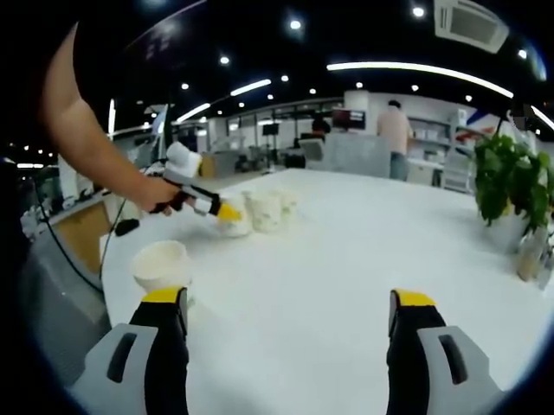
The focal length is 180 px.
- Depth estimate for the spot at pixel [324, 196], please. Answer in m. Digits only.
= 0.652
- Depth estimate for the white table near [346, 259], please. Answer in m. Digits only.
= 0.305
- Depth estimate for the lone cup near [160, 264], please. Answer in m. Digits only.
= 0.175
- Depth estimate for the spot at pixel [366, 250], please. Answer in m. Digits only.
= 0.325
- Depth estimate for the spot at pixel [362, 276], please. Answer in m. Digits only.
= 0.260
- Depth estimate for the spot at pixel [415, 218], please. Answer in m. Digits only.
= 0.444
